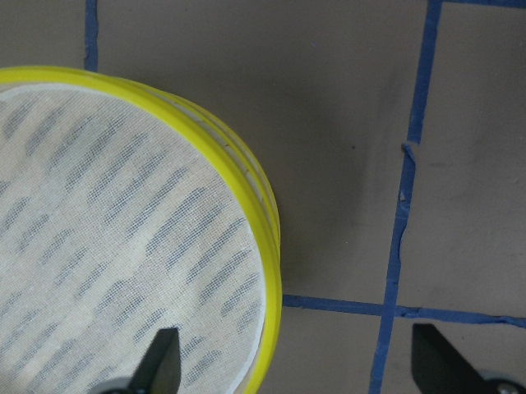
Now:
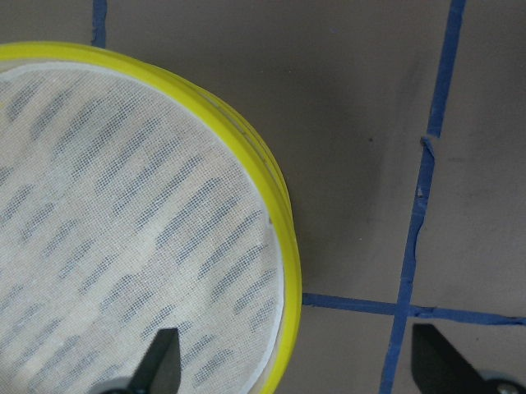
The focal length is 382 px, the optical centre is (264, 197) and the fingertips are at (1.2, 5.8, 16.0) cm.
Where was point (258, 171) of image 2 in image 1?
[237, 182]
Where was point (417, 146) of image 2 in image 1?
[398, 153]
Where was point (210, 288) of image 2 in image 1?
[198, 292]
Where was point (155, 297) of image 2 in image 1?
[146, 301]
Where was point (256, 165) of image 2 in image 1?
[235, 177]
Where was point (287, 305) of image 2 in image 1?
[268, 307]
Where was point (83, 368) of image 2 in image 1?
[79, 370]
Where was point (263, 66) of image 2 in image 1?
[249, 79]
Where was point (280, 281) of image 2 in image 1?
[263, 284]
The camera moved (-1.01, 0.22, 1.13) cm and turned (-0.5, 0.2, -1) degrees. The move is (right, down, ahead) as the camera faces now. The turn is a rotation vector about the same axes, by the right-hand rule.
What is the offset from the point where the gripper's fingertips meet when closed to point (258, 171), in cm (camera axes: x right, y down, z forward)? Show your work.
Same point in image 1: (237, 182)
Lens distortion: small
Corrected for the turn = (237, 182) rotated by (0.5, -0.2, 1) degrees = (236, 178)
Disparity in x = 236 − 258 = -22 px
Pixels from centre = 236 − 264 = -28 px
Depth = (focal length × move right − pixels from centre × move ahead) ÷ disparity = (382 × (-1.01) − (-28) × 1.13) ÷ (-22) = (-385.82 − (-31.64)) ÷ (-22) = -354.18 ÷ (-22) = 16.1 cm
Right of the camera = (x − centre x) × depth ÷ focal length = (258 − 264) × 16.1 ÷ 382 = -0.3 cm
Down from the camera = (y − centre y) × depth ÷ focal length = (171 − 197) × 16.1 ÷ 382 = -1.1 cm
Offset = (right, down, depth) − fingertips = (-0.3, -1.1, 16.1) − (1.2, 5.8, 16.0) = (-1.5, -6.9, 0.1) cm
Would the fingertips close on that exact spot? no
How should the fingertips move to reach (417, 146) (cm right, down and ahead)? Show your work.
Same point in image 1: (398, 153)
Lens distortion: small
Corrected for the turn = (398, 153) rotated by (0.5, -0.2, 1) degrees = (397, 152)
Disparity in x = 397 − 417 = -20 px
Pixels from centre = 397 − 264 = 133 px
Depth = (focal length × move right − pixels from centre × move ahead) ÷ disparity = (382 × (-1.01) − 133 × 1.13) ÷ (-20) = (-385.82 − 150.29) ÷ (-20) = -536.11 ÷ (-20) = 26.8 cm
Right of the camera = (x − centre x) × depth ÷ focal length = (417 − 264) × 26.8 ÷ 382 = 10.7 cm
Down from the camera = (y − centre y) × depth ÷ focal length = (146 − 197) × 26.8 ÷ 382 = -3.6 cm
Offset = (right, down, depth) − fingertips = (10.7, -3.6, 26.8) − (1.2, 5.8, 16.0) = (9.5, -9.4, 10.8) cm
Would the fingertips close on that exact spot? no
